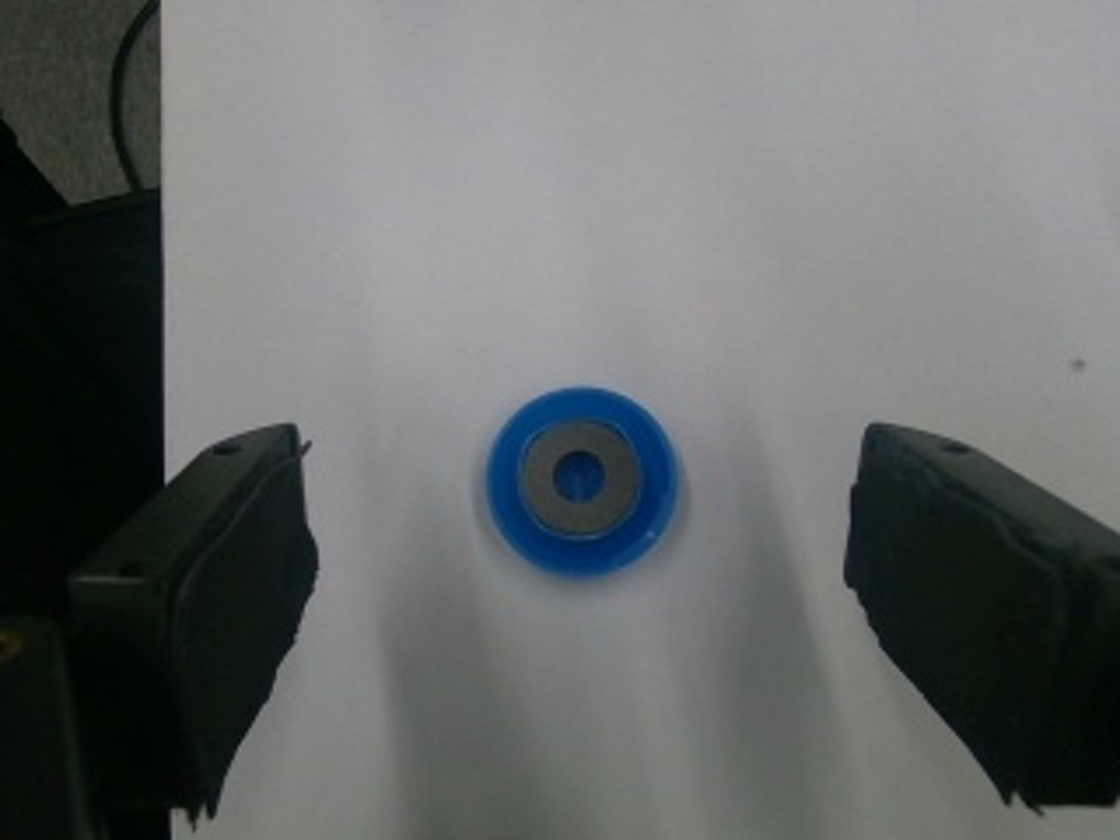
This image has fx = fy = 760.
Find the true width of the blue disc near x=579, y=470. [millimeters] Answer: 29 millimeters
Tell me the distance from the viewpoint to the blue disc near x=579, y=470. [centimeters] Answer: 11.8 centimeters
